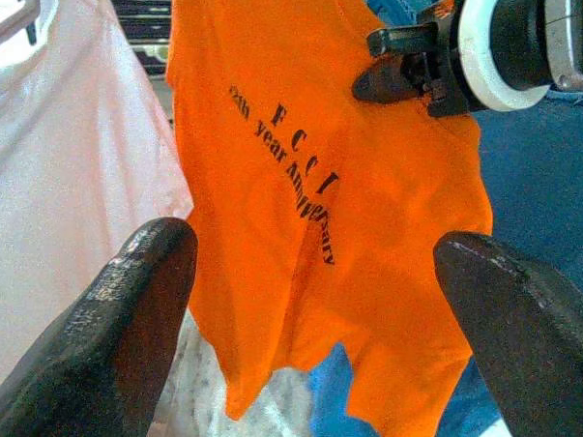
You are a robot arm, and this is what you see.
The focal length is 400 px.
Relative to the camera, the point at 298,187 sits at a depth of 37.8 cm.
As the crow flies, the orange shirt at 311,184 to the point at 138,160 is 19.4 cm.
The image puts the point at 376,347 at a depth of 39.1 cm.
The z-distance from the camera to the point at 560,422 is 6.2 cm.
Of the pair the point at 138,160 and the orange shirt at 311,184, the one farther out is the point at 138,160.
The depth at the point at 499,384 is 7.6 cm.
